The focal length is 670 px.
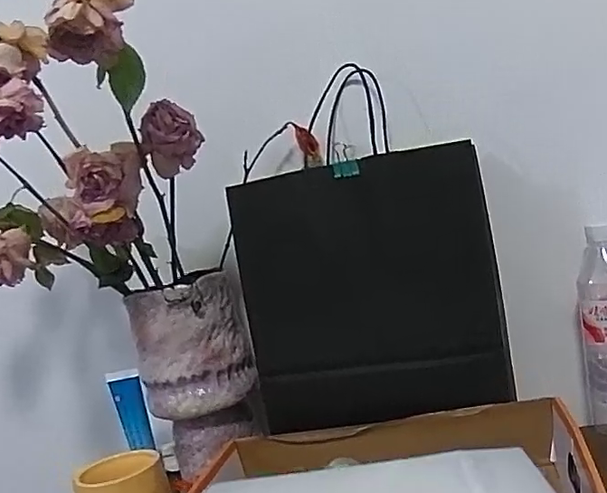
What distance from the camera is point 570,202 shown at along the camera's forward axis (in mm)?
681

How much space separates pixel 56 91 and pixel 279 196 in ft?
1.35

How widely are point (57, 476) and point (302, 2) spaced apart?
0.76 meters

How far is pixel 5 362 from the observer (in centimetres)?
95.7

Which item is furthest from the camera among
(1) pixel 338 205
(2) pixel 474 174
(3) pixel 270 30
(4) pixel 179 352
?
(3) pixel 270 30

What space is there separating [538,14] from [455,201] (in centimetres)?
25.2

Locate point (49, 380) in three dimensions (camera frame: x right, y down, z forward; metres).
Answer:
(-0.377, 0.182, 0.932)

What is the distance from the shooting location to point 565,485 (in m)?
0.53

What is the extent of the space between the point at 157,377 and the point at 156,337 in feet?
0.15

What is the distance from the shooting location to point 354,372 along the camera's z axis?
25.55 inches

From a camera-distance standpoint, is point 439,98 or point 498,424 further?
point 439,98

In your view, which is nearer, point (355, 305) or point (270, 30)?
point (355, 305)

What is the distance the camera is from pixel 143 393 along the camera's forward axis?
2.561ft

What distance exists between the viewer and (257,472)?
2.143 feet

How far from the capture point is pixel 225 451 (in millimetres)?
630

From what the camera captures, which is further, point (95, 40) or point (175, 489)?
point (175, 489)

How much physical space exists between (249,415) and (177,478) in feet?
0.43

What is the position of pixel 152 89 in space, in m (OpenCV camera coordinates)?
(-0.189, -0.203, 0.821)

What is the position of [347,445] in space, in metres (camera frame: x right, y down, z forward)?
(0.042, 0.192, 0.632)

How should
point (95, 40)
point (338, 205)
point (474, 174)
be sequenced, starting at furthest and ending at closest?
1. point (338, 205)
2. point (474, 174)
3. point (95, 40)

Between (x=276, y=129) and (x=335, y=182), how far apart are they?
165mm

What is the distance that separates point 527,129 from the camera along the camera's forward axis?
68.8 cm

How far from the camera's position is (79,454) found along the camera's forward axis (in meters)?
0.93
